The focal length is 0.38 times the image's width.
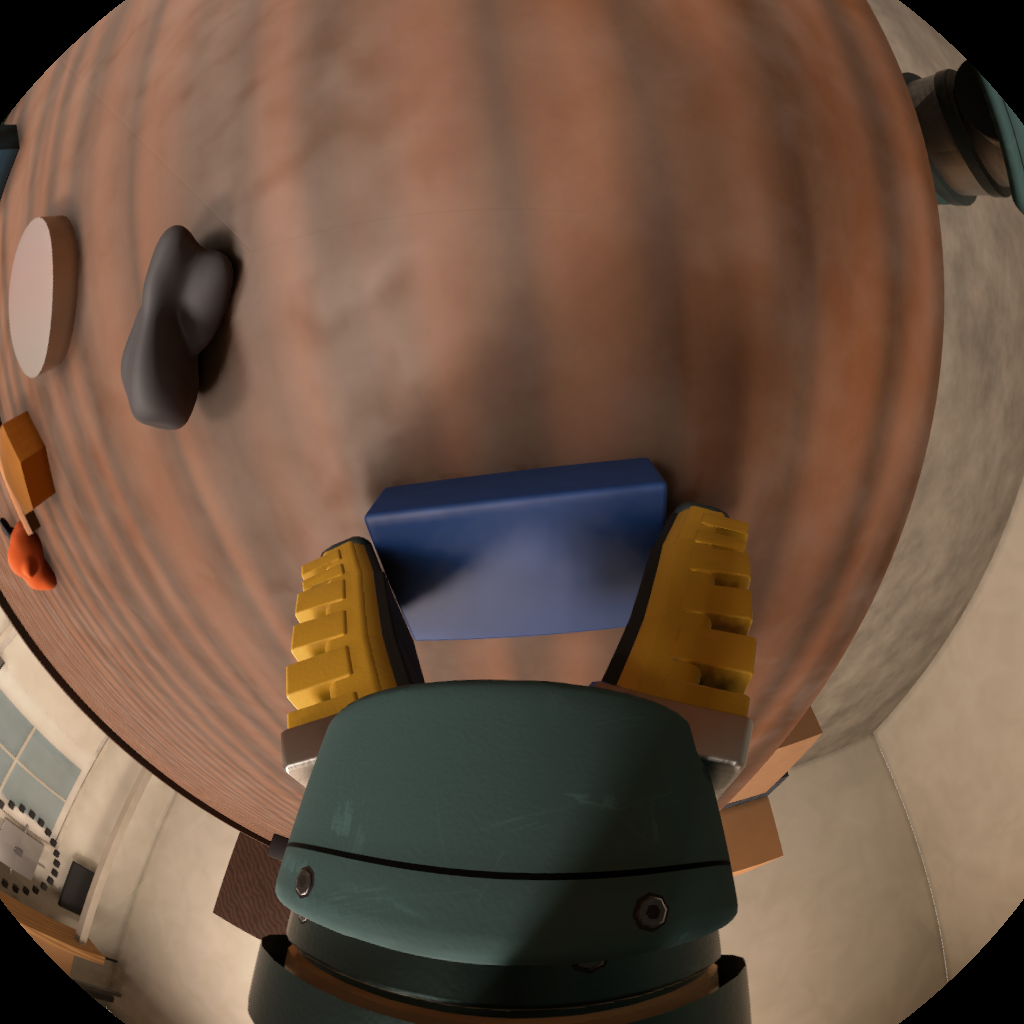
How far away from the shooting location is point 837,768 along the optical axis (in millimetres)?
2050

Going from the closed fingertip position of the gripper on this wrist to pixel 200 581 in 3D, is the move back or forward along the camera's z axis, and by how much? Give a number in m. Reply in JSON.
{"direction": "forward", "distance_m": 0.047}

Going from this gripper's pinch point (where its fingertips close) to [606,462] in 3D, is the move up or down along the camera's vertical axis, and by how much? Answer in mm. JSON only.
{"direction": "up", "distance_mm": 34}

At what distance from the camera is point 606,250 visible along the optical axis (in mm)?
88

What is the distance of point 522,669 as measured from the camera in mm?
174

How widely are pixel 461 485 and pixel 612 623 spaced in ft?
0.228

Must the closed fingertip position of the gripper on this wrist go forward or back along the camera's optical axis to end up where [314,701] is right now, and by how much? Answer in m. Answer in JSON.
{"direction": "back", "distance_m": 0.051}

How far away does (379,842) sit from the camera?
0.026 meters

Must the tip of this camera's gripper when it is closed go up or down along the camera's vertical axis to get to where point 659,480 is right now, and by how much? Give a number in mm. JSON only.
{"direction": "up", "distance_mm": 27}

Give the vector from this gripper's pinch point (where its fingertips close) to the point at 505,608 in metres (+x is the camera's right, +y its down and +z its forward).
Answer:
(-0.005, 0.013, 0.009)

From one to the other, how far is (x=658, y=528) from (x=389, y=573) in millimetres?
85

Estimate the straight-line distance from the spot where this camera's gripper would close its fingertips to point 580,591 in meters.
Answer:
0.021

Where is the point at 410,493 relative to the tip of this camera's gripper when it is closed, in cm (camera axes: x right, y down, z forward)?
(-3.5, -2.4, 0.3)

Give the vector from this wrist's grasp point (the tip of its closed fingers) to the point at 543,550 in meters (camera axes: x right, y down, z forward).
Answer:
(0.006, -0.007, -0.004)

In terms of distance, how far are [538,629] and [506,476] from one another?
0.054 m

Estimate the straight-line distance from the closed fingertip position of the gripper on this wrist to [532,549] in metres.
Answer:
0.009

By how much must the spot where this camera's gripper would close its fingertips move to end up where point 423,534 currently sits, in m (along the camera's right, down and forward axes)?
(-0.029, -0.012, -0.004)

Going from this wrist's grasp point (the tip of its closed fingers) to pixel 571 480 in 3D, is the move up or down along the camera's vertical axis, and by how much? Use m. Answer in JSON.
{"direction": "up", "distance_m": 0.028}

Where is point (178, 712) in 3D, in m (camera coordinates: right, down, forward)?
(-0.392, 0.235, 0.290)

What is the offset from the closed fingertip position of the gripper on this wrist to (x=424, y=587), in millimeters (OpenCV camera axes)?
(-32, 6, 6)
